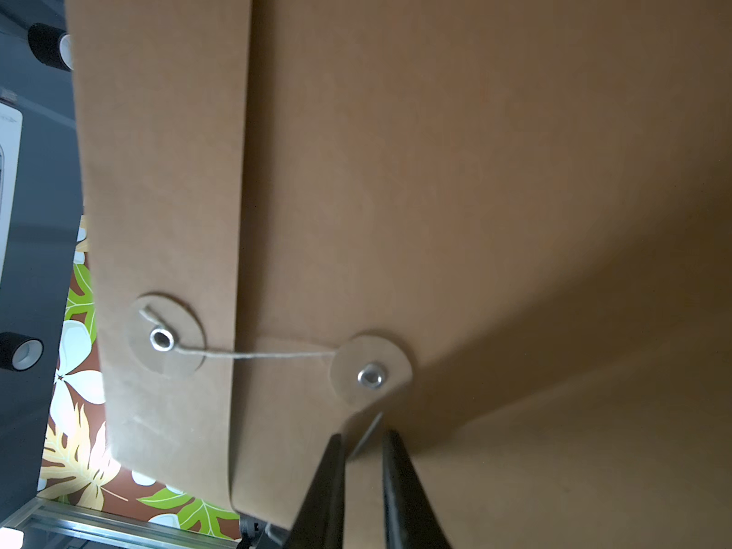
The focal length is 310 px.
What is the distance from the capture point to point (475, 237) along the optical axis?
68 millimetres

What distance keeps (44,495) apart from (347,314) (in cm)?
98.6

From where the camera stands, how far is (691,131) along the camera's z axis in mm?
57

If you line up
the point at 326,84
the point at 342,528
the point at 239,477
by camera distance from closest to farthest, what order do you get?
the point at 326,84, the point at 342,528, the point at 239,477

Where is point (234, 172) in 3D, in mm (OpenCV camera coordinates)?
(-29, -21, 68)

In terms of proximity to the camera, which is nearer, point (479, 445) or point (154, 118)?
point (154, 118)

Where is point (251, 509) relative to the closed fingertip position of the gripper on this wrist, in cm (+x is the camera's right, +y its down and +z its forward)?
(-4.1, 3.0, 1.7)

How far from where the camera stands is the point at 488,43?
5.5 centimetres

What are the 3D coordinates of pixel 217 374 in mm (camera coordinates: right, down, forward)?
(-45, 28, 93)

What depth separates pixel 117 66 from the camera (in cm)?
6.5

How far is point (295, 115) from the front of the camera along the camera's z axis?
2.48 inches

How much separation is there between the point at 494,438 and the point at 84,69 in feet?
0.430

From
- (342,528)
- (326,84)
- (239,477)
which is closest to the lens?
(326,84)

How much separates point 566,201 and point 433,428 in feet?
0.212

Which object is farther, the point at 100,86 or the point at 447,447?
the point at 447,447

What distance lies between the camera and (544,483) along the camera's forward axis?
92 millimetres

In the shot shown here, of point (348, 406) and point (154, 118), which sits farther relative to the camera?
point (348, 406)

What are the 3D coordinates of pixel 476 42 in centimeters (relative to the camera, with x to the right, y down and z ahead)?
(2.0, -3.9, 5.5)

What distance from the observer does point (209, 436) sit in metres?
0.102

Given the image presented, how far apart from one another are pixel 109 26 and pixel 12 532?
925 mm

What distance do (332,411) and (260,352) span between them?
1.07 inches

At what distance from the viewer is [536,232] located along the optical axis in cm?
6.6

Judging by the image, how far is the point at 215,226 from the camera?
75 mm

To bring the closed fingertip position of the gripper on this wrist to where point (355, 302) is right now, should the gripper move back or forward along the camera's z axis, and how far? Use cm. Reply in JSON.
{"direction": "back", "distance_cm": 1.7}

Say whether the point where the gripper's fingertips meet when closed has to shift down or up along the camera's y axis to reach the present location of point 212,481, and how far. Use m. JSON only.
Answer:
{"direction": "down", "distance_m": 0.018}

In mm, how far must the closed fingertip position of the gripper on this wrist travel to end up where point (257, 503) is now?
49
